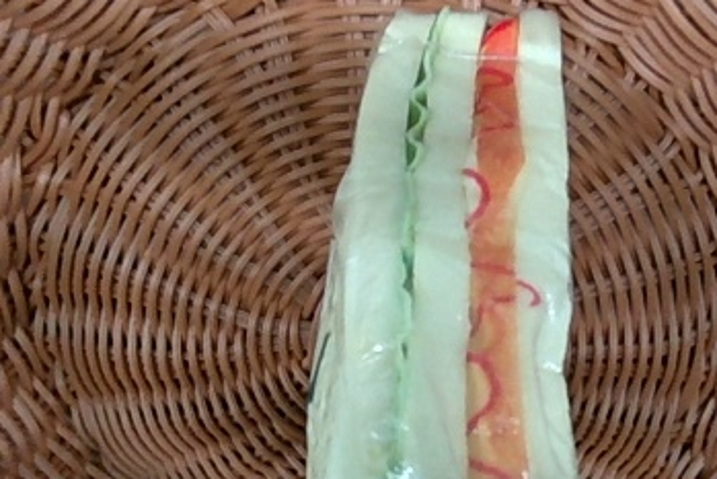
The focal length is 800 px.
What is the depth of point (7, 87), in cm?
21.2
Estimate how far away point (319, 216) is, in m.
0.242
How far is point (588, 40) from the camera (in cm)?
22.1
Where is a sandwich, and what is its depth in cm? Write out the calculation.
Position in the image: (448, 338)
Edge pixels: (314, 349), (569, 340)
Size in pixels = sqrt((569 - 314)**2 + (349 - 340)**2) = 255 px
Actual size ~ 5.5 cm
Distance = focal length * actual size / size in pixels = 800 * 5.5 / 255 = 17.3 cm
